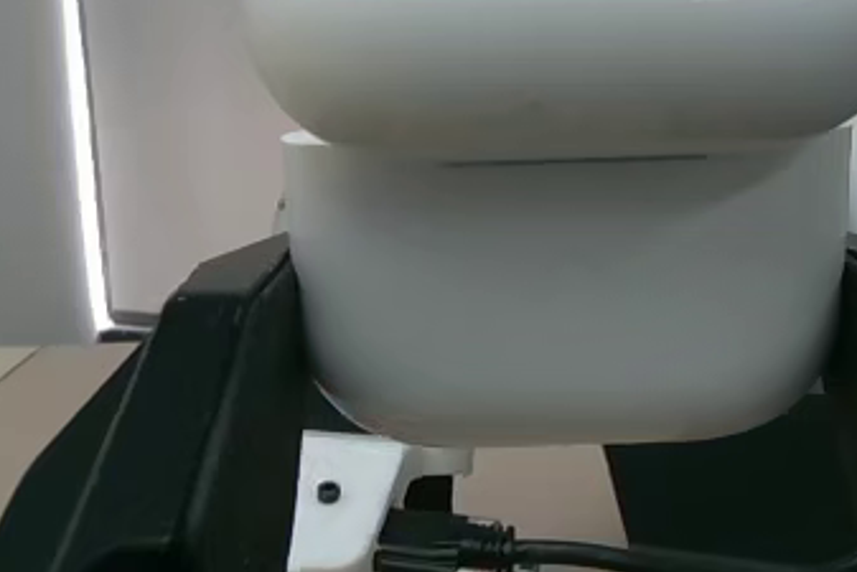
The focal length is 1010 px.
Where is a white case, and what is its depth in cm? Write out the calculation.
Pixel: (570, 273)
Edge pixels: (301, 291), (838, 287)
Apparent size = √((838 − 301)² + (291 − 287)²) = 537 px
Physical size ≈ 4.8 cm
Distance from the camera = focal length × physical size ÷ apparent size = 1010 × 4.8 ÷ 537 = 9.0 cm
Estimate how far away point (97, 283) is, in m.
1.154
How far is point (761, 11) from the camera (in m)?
0.069
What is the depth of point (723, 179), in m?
0.084
